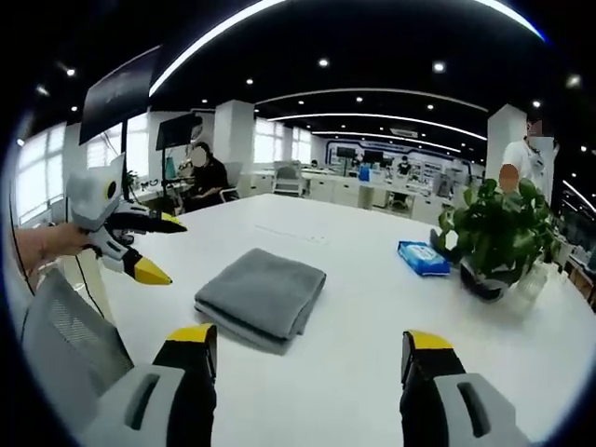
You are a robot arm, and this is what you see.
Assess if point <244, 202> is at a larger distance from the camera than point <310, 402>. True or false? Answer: True
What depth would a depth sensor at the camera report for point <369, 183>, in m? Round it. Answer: 2.98 meters
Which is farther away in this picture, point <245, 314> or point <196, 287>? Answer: Point <196, 287>
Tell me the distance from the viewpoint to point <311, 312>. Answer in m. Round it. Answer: 0.33 meters
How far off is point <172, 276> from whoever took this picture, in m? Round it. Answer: 0.38 meters
